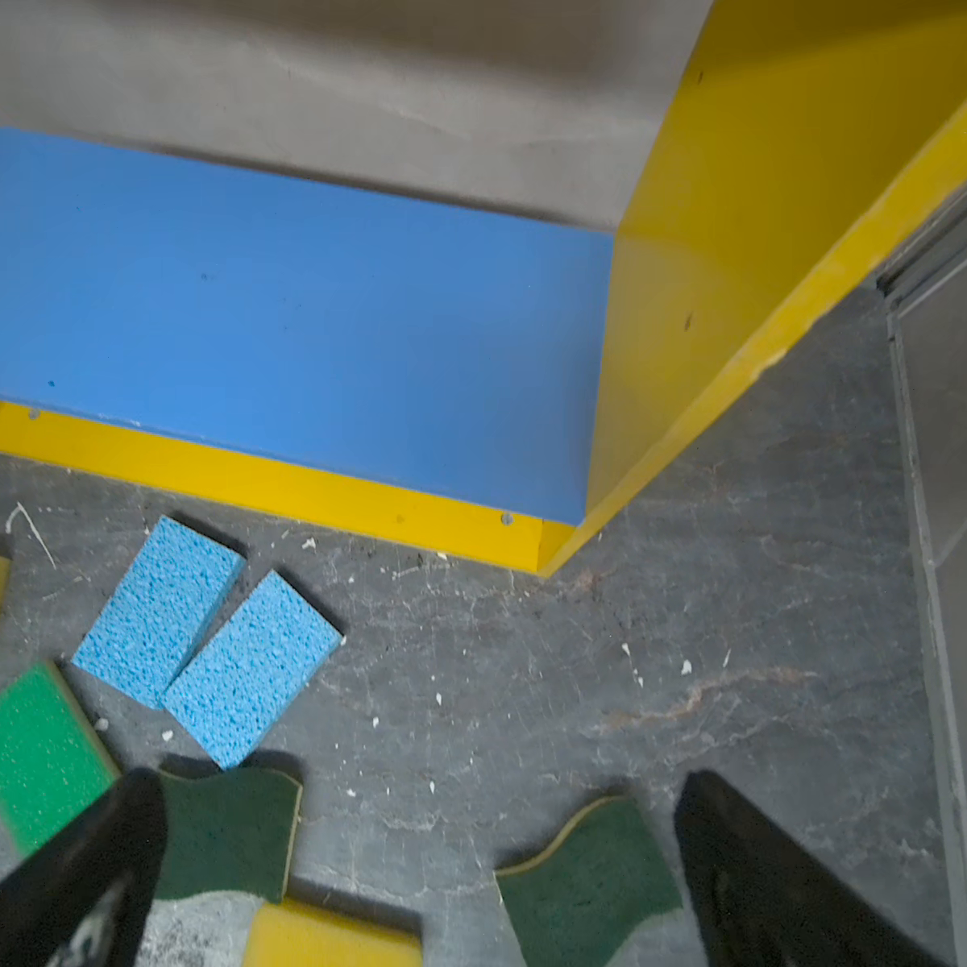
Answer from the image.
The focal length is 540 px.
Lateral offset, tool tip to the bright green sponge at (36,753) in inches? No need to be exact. left: 11 inches
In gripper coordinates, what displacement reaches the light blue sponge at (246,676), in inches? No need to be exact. left: 5 inches, down: 9 inches, forward: 10 inches
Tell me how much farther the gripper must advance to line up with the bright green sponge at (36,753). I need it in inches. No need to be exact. approximately 8 inches
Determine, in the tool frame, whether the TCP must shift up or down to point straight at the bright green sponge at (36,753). down
